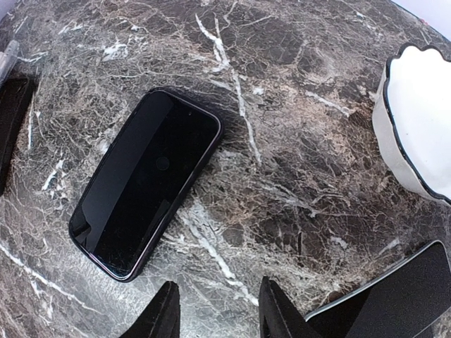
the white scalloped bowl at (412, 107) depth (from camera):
0.14 metres
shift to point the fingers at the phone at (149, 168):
left: 0.05 metres and up: 0.01 metres
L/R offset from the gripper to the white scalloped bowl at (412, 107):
right: 0.15 metres
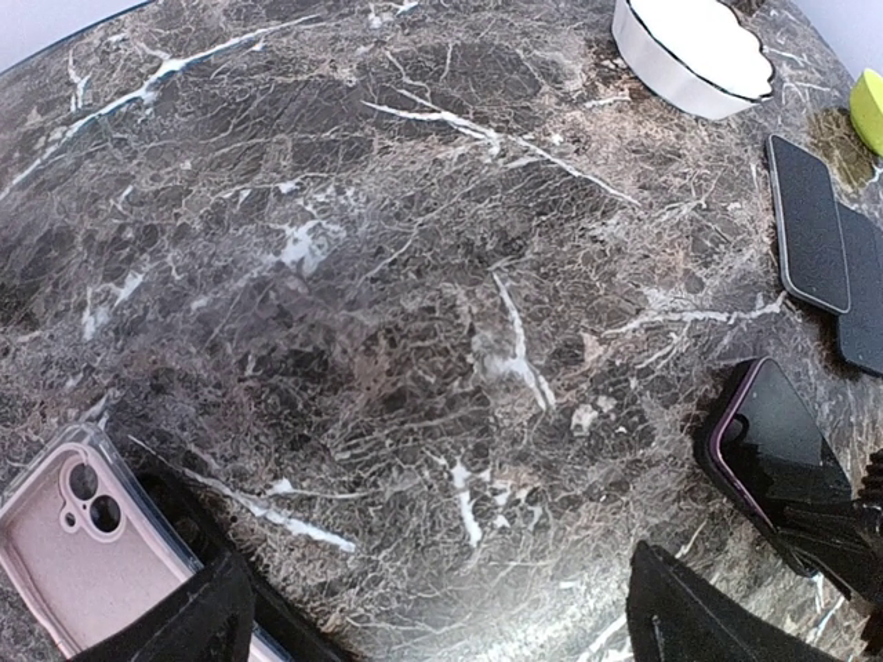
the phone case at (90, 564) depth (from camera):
0.15 metres
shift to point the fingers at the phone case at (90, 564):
left: 0.15 metres and down: 0.06 metres
